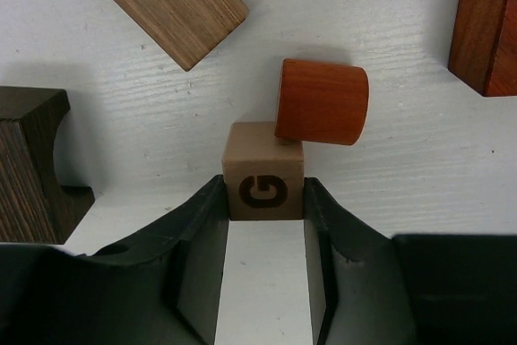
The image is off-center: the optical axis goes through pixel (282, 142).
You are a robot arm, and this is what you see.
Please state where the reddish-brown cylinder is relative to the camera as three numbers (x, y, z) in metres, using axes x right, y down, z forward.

(0.014, -0.014, 0.118)

